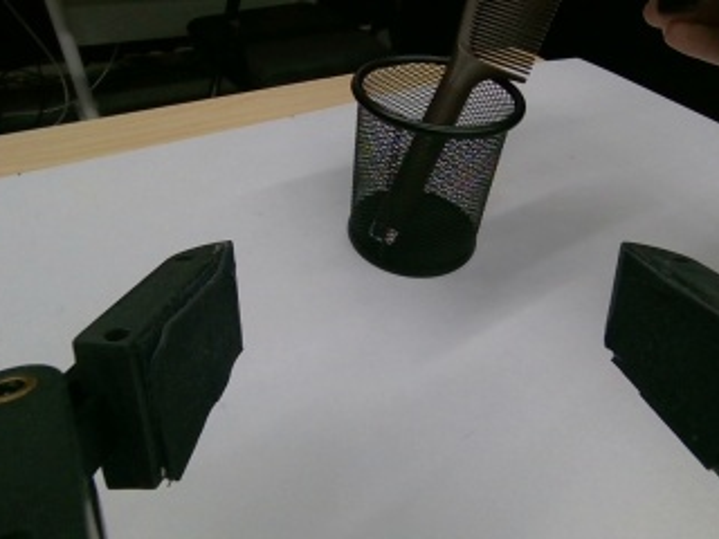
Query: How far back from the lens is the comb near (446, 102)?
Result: 266 mm
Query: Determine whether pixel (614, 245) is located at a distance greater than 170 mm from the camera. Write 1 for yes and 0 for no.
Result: 1
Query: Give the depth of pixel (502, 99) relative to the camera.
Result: 260 mm
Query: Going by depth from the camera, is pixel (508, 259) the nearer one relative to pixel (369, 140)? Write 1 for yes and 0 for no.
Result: 0
